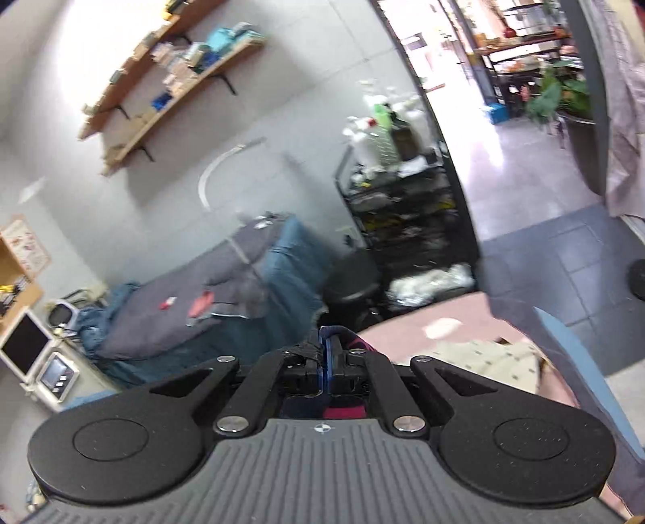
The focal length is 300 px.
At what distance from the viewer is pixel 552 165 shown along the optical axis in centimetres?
187.5

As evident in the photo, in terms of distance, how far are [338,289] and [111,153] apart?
146.4 cm

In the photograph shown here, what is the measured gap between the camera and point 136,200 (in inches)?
66.38

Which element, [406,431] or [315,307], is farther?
[315,307]

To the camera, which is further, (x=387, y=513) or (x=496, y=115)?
(x=496, y=115)

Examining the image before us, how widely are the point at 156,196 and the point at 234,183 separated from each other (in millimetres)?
585

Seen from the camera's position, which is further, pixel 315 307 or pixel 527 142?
pixel 527 142

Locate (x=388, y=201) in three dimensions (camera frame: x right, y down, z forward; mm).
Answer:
(198, -191, 898)

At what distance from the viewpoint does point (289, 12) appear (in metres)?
0.93

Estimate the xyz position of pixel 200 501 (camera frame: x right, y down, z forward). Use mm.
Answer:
(-20, 38, 34)

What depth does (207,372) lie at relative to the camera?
7.9 cm

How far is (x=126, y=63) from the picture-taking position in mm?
953

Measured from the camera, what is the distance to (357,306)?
1.18 metres

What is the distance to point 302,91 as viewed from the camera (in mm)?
1154

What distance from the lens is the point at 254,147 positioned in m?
1.35

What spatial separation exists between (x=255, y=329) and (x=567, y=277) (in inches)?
58.60

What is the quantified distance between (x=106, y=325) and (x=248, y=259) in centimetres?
146.4

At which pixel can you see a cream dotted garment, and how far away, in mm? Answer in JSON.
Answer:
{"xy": [496, 359], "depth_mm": 332}
